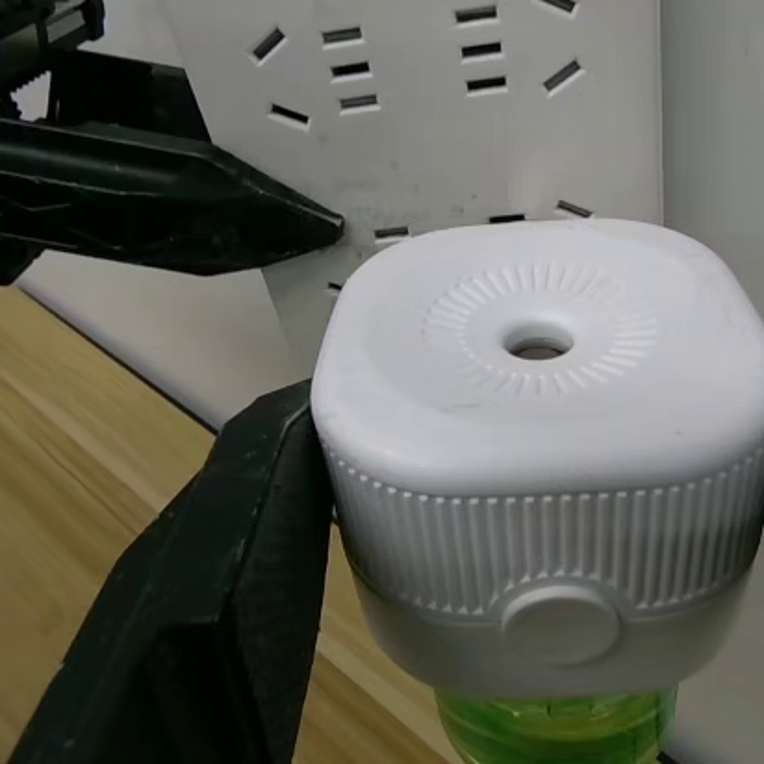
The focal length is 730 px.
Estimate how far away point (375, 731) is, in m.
0.319
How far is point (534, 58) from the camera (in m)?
0.135
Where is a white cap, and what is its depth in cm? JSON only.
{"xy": [549, 518], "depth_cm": 7.1}
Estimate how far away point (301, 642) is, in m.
0.075
